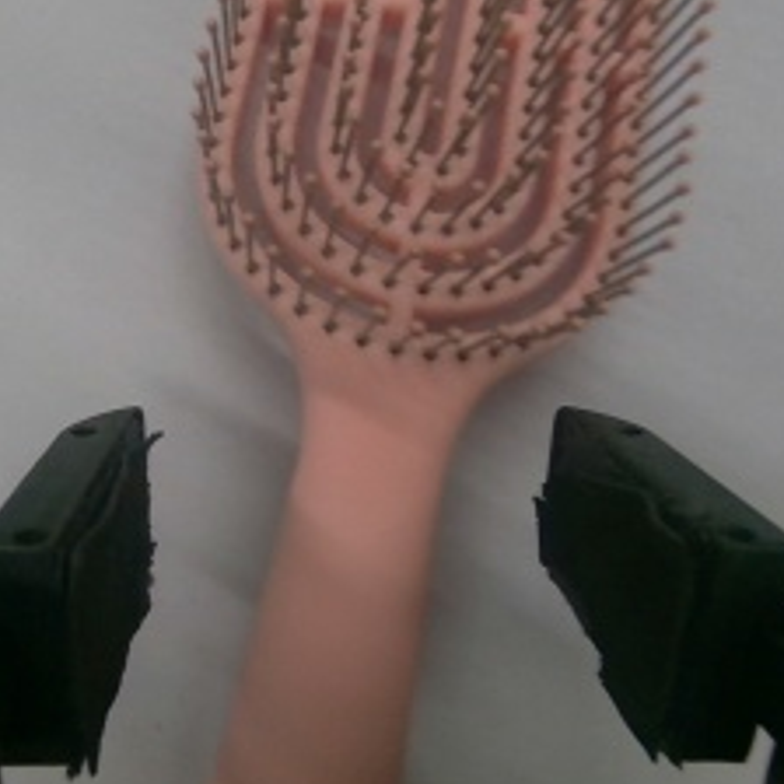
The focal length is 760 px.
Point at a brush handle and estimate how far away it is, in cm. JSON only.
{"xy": [316, 736], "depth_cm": 9.7}
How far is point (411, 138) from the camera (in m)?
0.111
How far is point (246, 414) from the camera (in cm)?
12.4
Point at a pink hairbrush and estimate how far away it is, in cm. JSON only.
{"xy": [442, 134], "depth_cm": 11.1}
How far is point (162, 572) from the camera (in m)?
0.121
